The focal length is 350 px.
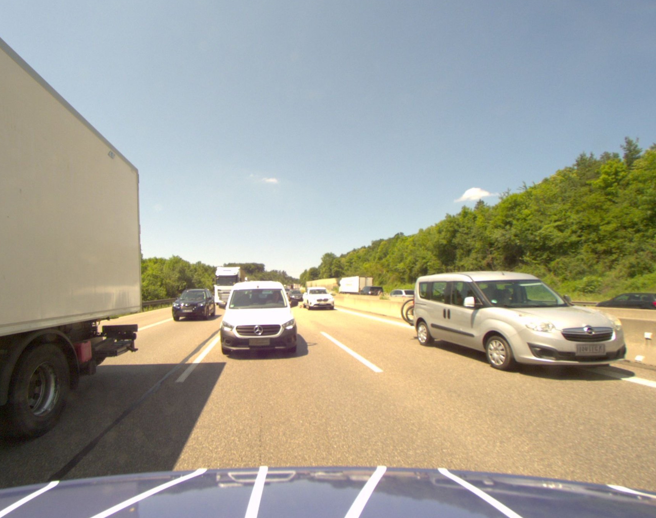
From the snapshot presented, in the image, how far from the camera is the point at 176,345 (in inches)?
389

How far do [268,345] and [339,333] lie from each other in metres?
5.67

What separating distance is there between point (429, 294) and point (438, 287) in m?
0.46

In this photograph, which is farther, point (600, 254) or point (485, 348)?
point (600, 254)

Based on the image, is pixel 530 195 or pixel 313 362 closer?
pixel 313 362

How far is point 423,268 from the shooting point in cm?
7959

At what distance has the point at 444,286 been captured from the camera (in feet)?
28.1

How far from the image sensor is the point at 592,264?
43.7m

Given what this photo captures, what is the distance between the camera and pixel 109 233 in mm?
5038

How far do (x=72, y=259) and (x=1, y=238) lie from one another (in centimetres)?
120

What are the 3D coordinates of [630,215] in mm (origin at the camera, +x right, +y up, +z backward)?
(28810, 3861, -41096)

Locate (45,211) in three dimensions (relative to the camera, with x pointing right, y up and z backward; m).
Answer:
(-3.15, 0.54, -3.44)

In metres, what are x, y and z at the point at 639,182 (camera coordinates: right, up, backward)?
(30.11, 7.16, -42.25)

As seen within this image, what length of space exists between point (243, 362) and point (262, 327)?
1028mm

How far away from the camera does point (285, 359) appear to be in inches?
313

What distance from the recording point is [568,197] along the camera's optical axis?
172 ft

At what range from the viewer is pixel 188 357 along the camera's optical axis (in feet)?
26.6

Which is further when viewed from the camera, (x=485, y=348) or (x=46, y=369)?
(x=485, y=348)

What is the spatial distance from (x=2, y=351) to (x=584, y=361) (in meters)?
7.61

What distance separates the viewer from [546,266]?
50050mm

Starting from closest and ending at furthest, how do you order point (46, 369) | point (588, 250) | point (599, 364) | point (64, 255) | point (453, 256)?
point (46, 369) < point (64, 255) < point (599, 364) < point (588, 250) < point (453, 256)

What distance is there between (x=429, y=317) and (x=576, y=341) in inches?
123

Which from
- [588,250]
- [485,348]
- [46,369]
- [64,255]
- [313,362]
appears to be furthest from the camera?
[588,250]
